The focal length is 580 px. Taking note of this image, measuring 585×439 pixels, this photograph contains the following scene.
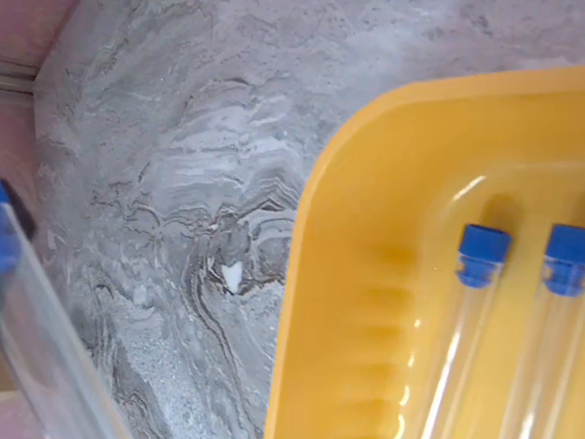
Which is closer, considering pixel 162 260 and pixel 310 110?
pixel 310 110

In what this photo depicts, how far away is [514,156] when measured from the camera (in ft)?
0.754

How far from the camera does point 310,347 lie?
23.5 cm

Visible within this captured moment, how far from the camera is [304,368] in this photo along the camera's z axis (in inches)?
9.20

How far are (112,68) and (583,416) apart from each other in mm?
443

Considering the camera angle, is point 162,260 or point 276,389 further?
point 162,260

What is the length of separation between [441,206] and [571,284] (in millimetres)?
57

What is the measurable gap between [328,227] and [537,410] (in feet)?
0.304

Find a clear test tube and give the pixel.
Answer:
[47,346]

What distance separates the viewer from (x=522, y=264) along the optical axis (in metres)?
0.230

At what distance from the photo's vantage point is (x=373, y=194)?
234 millimetres

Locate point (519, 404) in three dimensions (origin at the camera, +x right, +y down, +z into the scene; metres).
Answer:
(0.078, 0.063, 0.225)

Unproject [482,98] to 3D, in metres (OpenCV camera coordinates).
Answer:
(0.049, -0.030, 0.178)

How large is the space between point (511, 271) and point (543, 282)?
0.061 feet

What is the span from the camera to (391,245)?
0.822ft

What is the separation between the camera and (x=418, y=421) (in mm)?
253

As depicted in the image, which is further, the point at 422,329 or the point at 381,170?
the point at 422,329

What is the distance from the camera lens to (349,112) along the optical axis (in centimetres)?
30.4
